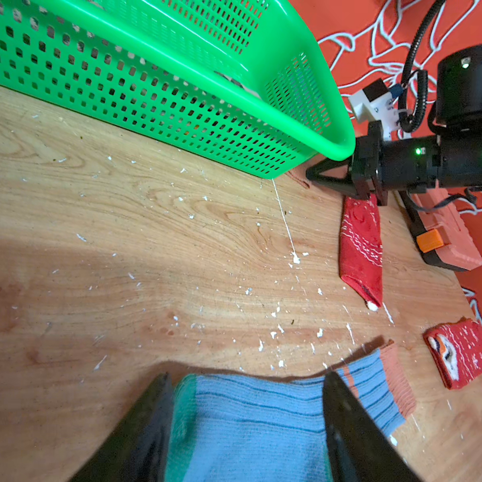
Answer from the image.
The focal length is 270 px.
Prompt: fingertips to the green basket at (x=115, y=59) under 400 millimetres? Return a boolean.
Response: true

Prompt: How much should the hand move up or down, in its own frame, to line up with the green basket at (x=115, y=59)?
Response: up 102 millimetres

